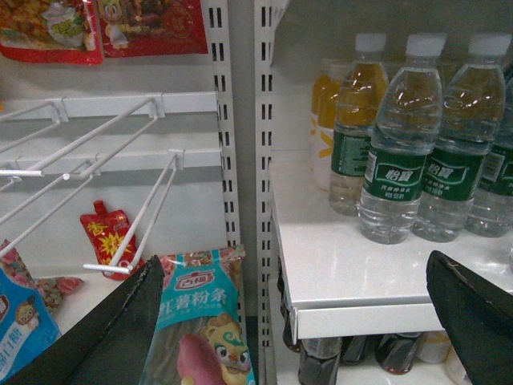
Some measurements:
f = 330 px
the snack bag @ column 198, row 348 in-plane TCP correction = Left: 10.4 cm and down: 36.1 cm
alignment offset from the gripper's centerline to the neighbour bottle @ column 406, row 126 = Right: 13.5 cm and down: 2.8 cm
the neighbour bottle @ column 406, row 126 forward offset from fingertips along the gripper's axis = 23.8 cm
